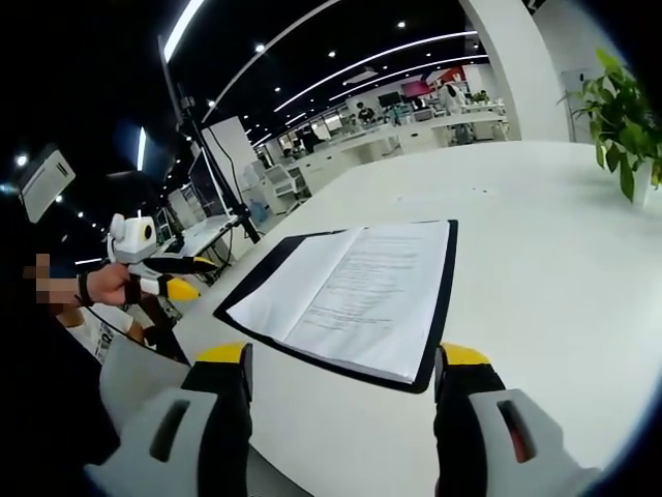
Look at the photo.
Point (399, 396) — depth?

Approx. 6.9 inches

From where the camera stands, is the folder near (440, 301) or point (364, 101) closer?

The folder near (440, 301)

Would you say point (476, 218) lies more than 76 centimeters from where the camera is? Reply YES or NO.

NO

